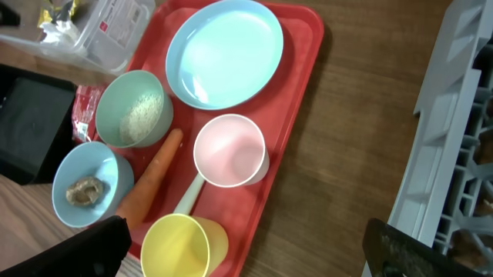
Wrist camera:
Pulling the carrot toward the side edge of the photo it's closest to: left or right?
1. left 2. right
1
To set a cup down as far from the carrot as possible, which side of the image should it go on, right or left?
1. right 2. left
1
